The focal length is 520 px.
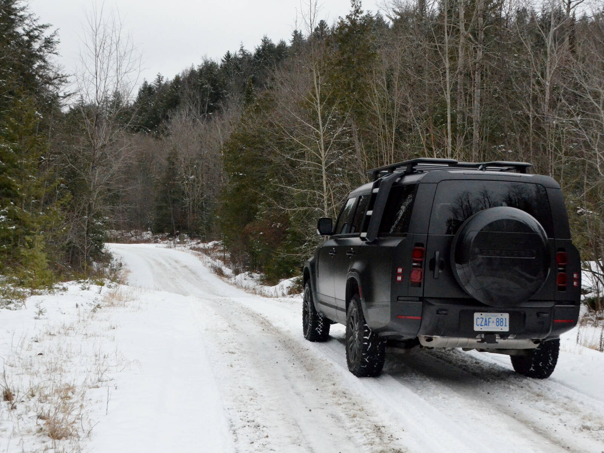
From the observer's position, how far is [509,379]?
591 cm

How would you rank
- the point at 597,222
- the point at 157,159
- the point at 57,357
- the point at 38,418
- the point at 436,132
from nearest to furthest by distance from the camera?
the point at 38,418 < the point at 57,357 < the point at 597,222 < the point at 436,132 < the point at 157,159

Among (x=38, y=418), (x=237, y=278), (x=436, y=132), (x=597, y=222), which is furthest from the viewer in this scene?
(x=237, y=278)

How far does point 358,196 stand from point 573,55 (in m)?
15.6

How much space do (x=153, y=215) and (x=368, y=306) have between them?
68.5 metres

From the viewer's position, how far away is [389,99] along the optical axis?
73.9ft

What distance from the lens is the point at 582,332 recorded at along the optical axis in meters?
10.7

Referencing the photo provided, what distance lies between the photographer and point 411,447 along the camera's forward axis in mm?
3922

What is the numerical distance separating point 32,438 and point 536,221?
4.77 meters

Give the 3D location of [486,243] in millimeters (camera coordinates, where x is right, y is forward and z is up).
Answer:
(1734, 4880, -162)

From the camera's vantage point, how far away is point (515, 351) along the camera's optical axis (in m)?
5.67

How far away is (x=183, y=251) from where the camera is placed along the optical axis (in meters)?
51.5

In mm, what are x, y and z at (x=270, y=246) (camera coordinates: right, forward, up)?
(-1839, 30580, -1181)

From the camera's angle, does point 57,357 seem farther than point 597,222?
No

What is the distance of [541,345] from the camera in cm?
577

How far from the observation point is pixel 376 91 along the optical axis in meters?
22.3

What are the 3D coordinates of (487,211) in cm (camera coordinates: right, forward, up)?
(178, 498, 14)

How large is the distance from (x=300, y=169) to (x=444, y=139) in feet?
27.6

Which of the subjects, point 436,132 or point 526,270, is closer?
point 526,270

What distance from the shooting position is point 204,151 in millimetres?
67551

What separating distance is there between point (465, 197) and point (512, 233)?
59 centimetres

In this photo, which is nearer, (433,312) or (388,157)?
(433,312)

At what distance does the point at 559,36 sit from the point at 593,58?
5.42m
